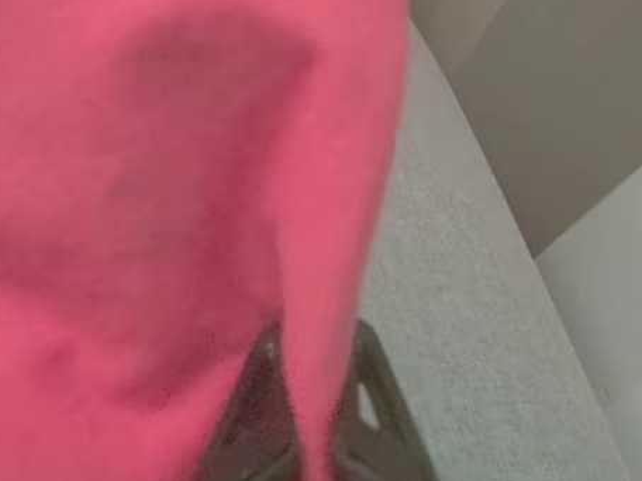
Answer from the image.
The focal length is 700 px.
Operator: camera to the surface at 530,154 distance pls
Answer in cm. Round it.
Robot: ~49 centimetres
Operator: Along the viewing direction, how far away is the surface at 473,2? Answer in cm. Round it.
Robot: ~38 centimetres
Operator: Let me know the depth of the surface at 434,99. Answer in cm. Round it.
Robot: ~31 centimetres
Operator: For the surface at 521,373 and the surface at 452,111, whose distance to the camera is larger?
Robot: The surface at 452,111
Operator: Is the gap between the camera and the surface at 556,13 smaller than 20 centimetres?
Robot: No
